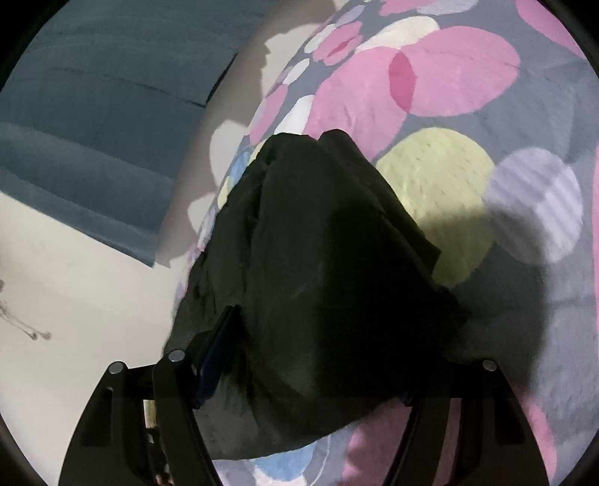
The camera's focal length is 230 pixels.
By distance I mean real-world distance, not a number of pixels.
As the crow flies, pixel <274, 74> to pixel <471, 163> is 0.67 meters.
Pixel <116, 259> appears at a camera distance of 0.79 meters.
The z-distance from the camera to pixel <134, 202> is 0.57 meters.
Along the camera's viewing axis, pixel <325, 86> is 0.24 meters out.
